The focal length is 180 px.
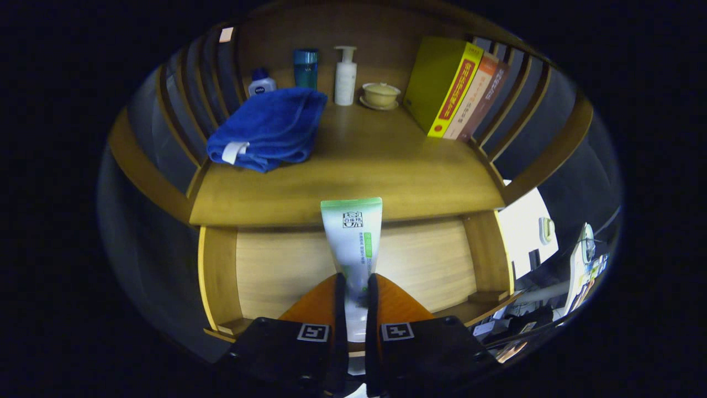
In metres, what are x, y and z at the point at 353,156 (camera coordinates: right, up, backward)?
(-0.008, 0.090, -0.276)

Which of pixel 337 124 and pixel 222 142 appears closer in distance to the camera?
pixel 222 142

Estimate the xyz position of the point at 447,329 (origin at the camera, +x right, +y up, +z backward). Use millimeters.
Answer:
(40, -63, -55)

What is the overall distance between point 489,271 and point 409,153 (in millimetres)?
313

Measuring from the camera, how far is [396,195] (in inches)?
9.58

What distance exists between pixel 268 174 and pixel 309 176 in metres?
0.063

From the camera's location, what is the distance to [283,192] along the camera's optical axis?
22.8cm

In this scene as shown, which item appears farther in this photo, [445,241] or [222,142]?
[445,241]

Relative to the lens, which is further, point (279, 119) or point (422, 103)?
point (422, 103)

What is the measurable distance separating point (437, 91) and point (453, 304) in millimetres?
494

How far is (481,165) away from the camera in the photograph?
1.020 ft

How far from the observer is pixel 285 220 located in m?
0.208

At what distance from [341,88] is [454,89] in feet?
0.806

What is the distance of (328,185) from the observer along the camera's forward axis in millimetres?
241

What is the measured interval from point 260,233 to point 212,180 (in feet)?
0.490

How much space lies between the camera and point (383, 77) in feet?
1.078

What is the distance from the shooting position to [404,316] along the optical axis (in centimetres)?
7.5

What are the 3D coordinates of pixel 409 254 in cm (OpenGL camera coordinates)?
(9.9, -10.6, -33.0)

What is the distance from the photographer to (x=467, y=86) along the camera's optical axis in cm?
20.3

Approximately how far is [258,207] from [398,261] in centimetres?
26.3

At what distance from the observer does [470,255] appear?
1.112 feet
